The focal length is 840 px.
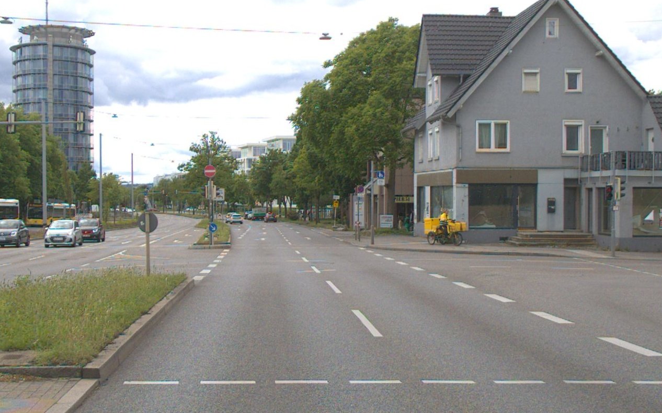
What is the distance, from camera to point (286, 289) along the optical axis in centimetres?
1749

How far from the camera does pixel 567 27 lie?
42633 millimetres

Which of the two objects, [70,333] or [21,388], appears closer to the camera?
[21,388]

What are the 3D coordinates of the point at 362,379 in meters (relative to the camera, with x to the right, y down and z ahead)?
(0.29, 1.58, 8.13)

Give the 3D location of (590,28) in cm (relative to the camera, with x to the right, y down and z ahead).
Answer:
(1272, -837, 4216)

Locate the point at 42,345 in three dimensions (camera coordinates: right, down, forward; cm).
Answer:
(-293, 135, 847)

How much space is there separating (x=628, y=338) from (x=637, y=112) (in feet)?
113

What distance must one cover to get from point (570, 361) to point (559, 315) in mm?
4207

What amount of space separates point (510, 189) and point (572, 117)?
4.65 metres

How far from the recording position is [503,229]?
1670 inches

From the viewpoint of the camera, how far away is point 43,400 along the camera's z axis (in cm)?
679

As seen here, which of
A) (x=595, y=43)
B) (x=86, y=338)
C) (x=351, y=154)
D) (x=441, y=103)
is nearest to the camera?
(x=86, y=338)

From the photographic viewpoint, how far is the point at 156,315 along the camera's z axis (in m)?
11.4

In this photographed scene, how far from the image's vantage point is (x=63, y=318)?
33.8ft

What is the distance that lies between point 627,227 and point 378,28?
98.1 feet

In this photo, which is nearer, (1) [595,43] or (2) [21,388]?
(2) [21,388]

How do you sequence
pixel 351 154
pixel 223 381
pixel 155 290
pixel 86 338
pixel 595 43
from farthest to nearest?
pixel 351 154, pixel 595 43, pixel 155 290, pixel 86 338, pixel 223 381

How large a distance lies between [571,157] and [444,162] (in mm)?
6449

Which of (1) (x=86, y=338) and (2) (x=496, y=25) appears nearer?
(1) (x=86, y=338)

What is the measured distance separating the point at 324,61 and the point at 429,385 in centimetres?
5665

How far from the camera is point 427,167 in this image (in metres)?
49.5

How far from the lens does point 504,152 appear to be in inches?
1672

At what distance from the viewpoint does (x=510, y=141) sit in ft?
139
